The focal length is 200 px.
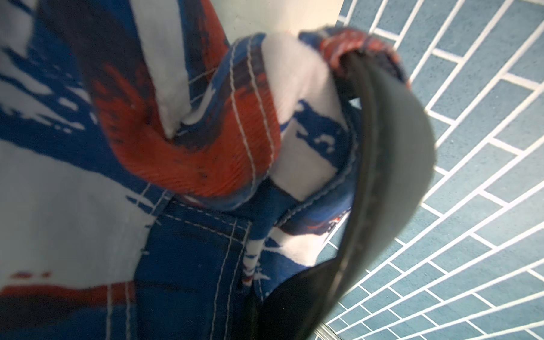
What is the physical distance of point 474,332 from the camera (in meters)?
0.397

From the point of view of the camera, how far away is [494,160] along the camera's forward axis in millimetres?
280

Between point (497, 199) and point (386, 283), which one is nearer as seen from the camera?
point (497, 199)

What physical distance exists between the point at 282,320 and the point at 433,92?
344mm

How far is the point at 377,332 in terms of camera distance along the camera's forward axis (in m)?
0.551

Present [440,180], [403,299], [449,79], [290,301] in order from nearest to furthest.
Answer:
[290,301] → [449,79] → [440,180] → [403,299]

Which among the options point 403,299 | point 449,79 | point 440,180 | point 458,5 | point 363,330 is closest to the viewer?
point 458,5

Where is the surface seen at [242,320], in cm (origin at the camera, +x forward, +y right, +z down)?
(7.0, -1.1, 5.1)

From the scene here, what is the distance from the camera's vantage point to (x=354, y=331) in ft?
1.977

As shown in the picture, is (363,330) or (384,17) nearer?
(384,17)

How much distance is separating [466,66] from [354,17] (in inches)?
6.04

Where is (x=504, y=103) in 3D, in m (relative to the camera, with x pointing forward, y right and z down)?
(0.256, 0.275, -0.073)

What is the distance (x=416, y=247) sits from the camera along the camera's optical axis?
0.391 meters

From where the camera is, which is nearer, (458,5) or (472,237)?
(458,5)

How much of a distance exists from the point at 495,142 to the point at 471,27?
135 mm

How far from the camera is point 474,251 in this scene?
1.110 ft

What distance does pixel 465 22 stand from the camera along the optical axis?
24.9 centimetres

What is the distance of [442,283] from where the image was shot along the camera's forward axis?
393mm

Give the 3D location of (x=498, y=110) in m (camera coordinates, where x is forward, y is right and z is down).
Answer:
(0.261, 0.274, -0.067)

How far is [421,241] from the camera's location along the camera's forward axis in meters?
0.380

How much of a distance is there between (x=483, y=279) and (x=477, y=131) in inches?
9.80

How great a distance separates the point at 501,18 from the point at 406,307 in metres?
0.508

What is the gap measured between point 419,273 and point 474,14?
401 mm
